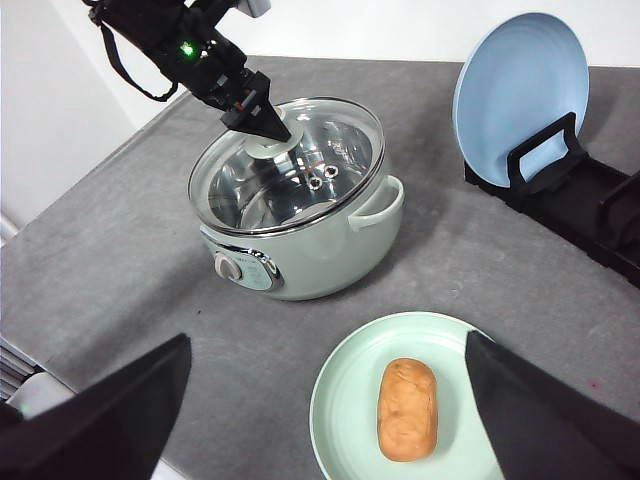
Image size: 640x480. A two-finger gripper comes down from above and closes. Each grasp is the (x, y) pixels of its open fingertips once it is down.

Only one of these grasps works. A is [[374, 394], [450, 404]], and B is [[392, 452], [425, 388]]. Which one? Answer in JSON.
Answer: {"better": "A", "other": "too_narrow"}

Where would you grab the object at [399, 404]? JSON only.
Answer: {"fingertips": [[370, 410], [451, 412]]}

